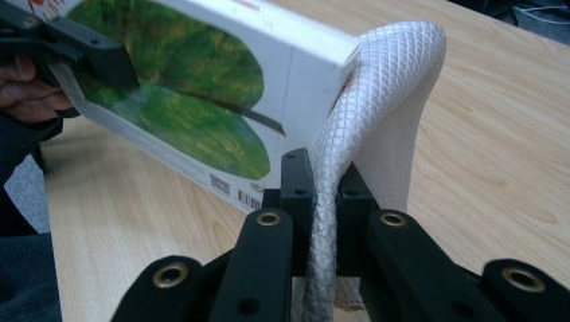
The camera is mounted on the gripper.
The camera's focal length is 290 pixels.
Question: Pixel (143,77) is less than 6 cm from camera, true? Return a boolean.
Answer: false

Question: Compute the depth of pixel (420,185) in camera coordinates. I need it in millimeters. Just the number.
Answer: 256

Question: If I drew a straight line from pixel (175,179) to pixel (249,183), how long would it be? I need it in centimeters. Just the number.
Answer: 14.9

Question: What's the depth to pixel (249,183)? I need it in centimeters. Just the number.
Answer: 15.9

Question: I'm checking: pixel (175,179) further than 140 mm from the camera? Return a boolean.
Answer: true

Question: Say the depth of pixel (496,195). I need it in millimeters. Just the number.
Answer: 245

